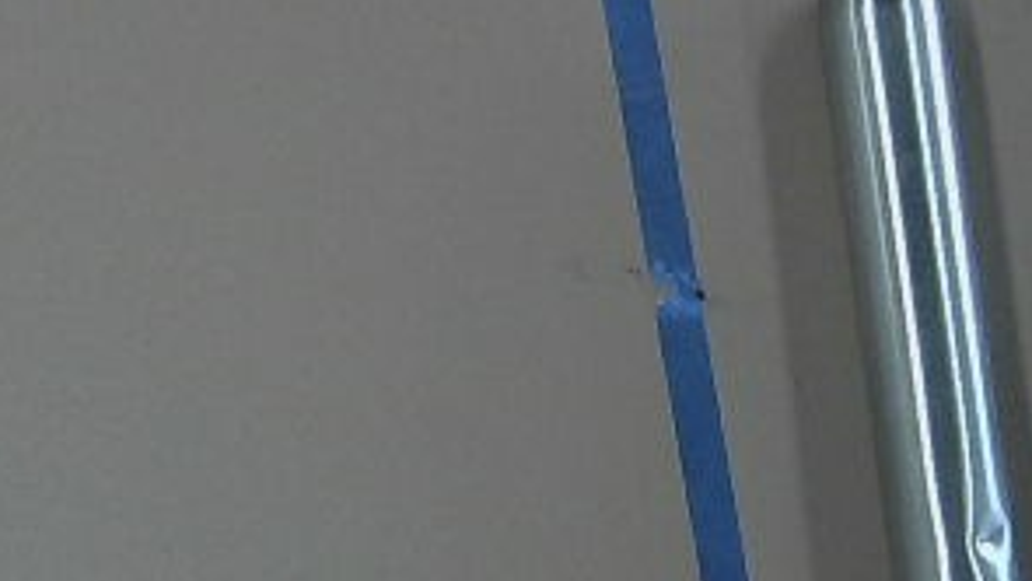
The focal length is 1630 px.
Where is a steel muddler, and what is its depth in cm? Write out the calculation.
Location: (953, 495)
Endpoints: (881, 485), (1017, 470)
Size in pixels = sqrt((1017 - 881)^2 + (485 - 470)^2) = 137 px
Real size: about 2.7 cm
Distance = focal length * real size / size in pixels = 1630 * 2.7 / 137 = 32.1 cm
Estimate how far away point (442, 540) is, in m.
0.35
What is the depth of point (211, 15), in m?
0.34
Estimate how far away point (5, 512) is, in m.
0.35
